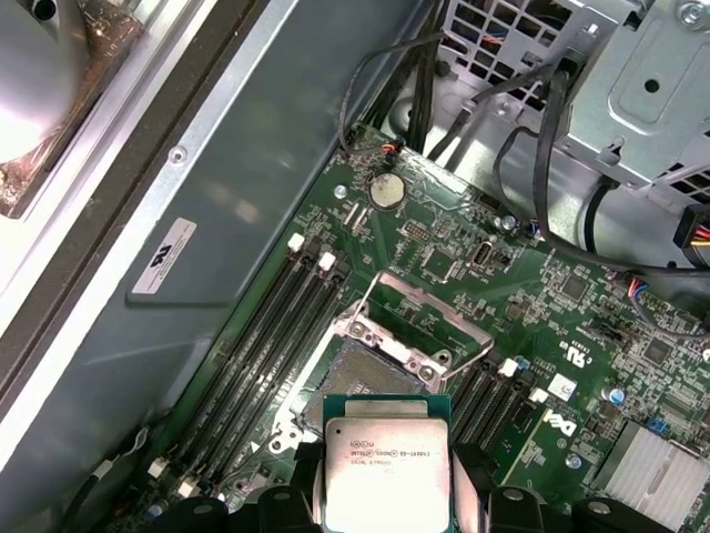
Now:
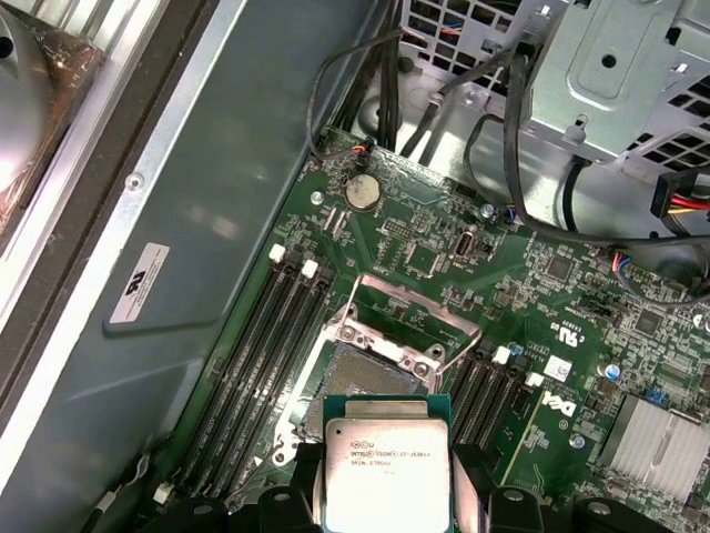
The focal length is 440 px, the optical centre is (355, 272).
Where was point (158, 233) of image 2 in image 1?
[188, 209]
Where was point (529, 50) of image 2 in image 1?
[571, 67]
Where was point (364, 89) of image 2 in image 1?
[398, 88]
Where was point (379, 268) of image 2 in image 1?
[395, 268]
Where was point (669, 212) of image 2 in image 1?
[692, 244]
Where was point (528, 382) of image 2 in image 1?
[532, 397]
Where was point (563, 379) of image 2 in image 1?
[566, 398]
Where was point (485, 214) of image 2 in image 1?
[506, 226]
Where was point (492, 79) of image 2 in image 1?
[527, 92]
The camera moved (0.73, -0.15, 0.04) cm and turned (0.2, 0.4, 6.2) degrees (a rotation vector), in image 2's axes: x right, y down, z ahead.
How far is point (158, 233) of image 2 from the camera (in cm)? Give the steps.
In image 1: (188, 209)
Lens distortion: small
Without the rotation = (188, 209) rotated by (-0.2, -0.4, -6.2) degrees = (179, 229)
Shift in x = 179 − 158 = 21 px
Pixels from centre = 179 − 355 = -176 px
Depth = (focal length × move right − pixels from centre × move ahead) / shift = (440 × 0.73 − (-176) × 0.04) / 21 = (321.2 − (-7.04)) / 21 = 328.24 / 21 = 15.6 cm
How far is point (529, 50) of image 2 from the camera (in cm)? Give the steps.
In image 1: (571, 67)
Lens distortion: small
Without the rotation = (571, 67) rotated by (-0.2, -0.4, -6.2) degrees = (544, 48)
Shift in x = 544 − 529 = 15 px
Pixels from centre = 544 − 355 = 189 px
Depth = (focal length × move right − pixels from centre × move ahead) / shift = (440 × 0.73 − 189 × 0.04) / 15 = (321.2 − 7.56) / 15 = 313.64 / 15 = 20.9 cm
